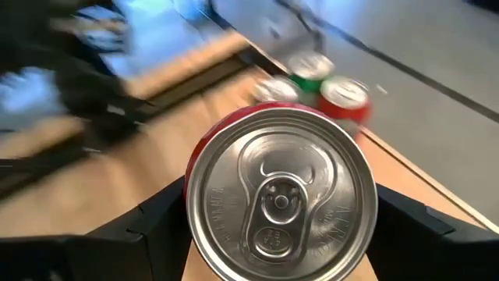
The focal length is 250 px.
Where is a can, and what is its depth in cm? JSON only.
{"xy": [281, 196], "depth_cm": 7.8}
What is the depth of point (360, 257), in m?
0.077
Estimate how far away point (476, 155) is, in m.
1.294
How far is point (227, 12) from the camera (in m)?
2.518
